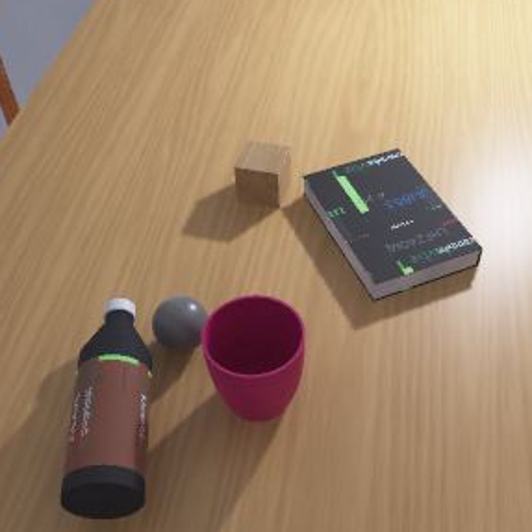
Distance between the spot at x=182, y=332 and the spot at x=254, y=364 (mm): 78
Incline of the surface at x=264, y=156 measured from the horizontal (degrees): 0
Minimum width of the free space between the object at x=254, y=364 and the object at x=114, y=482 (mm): 57
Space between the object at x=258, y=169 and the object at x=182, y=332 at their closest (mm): 187
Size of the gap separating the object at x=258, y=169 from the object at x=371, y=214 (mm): 20
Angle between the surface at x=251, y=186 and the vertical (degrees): 0
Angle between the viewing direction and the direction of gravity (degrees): 43
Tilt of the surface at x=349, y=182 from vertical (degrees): 90
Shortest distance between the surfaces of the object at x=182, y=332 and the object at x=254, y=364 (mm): 32
